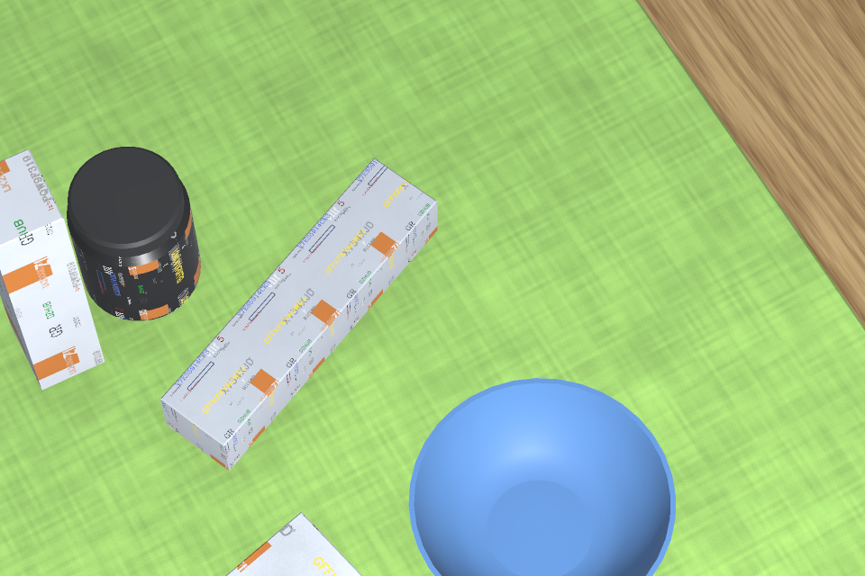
[request] What's the distance to the jar at (133, 233) from the camera position in m?
[reply] 1.53 m
[request] What depth would a depth sensor at the camera report for the bowl at (541, 486) in m?
[reply] 1.57 m
[request] How far off is the box at (300, 314) from whoever took this picture in m?
[reply] 1.57 m
[request] The surface at (660, 534) is how far from the camera in m?
[reply] 1.52 m
[request] What's the z-distance of the surface at (734, 562) from the camera in m?
[reply] 1.55 m
[request] Estimate the real-world distance between the jar at (133, 233) and the surface at (660, 534). I need it in m.
[reply] 0.34 m
[request] From where this photo was taken, how far away is the surface at (317, 247) in m?
[reply] 1.59 m
